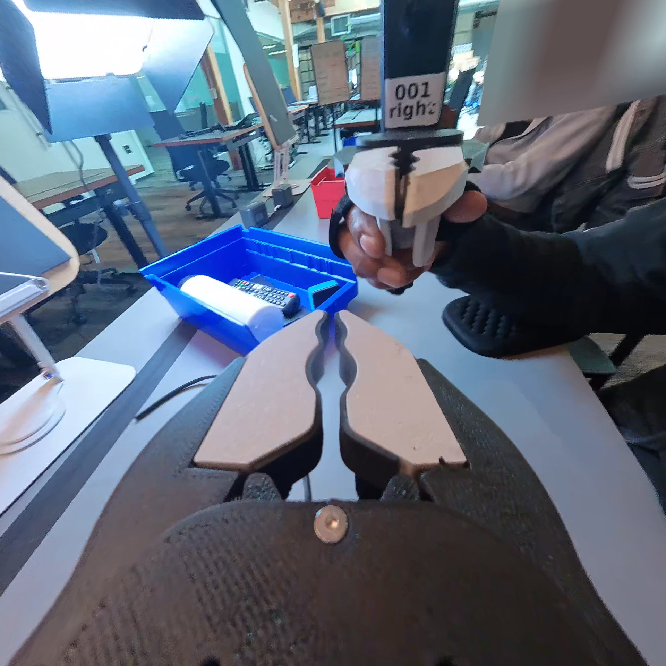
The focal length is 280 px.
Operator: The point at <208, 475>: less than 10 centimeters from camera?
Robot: yes
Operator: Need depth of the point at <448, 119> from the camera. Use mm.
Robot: 2127 millimeters
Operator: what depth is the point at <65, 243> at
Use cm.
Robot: 36.8 centimeters
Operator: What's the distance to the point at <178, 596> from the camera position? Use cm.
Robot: 4.1 centimeters
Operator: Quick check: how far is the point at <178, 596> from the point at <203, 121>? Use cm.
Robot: 508.8 centimeters
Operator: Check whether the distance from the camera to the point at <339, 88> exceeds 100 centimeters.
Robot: yes
